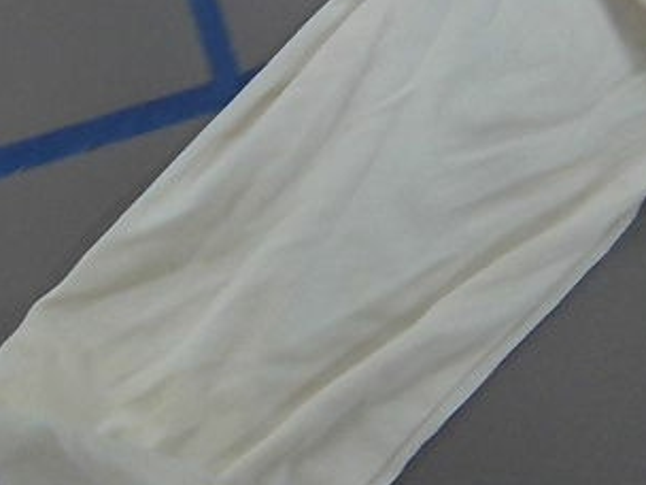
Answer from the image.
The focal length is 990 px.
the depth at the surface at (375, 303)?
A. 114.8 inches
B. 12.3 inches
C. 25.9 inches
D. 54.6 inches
B. 12.3 inches
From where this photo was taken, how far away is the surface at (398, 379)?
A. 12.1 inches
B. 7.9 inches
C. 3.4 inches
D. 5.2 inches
A. 12.1 inches
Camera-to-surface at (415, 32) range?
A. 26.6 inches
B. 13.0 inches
B. 13.0 inches
